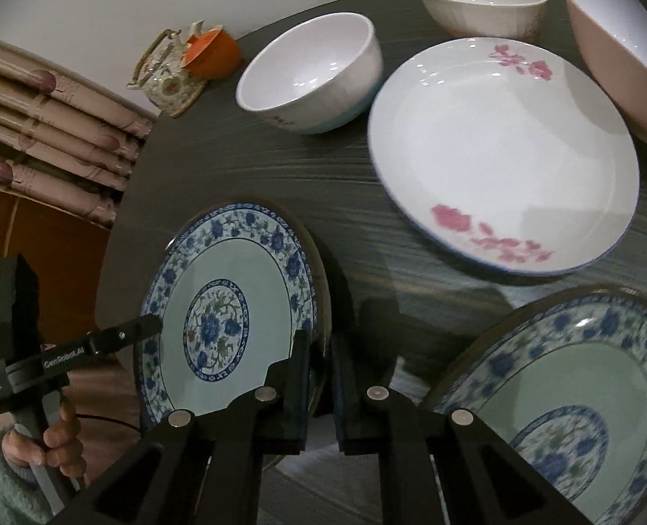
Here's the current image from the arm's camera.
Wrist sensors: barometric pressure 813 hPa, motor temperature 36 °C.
1. Which is the more distant of the table located at (318,178) and the flowered teapot located at (168,79)?
the flowered teapot
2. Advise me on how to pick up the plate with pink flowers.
Grip the rim gently, keep level
3. How far is pixel (101,225) from where the picture was taken?
68.6 cm
4. Depth-wise, how much farther is the orange lidded pot located at (213,52) than pixel (186,277)?
6.7 cm
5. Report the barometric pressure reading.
813 hPa
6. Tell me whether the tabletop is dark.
Yes, the tabletop is a dark grey.
7. Find the depth of pixel (372,277).
16.2 cm
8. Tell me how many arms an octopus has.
An octopus has eight arms.
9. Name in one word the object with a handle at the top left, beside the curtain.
Teapot
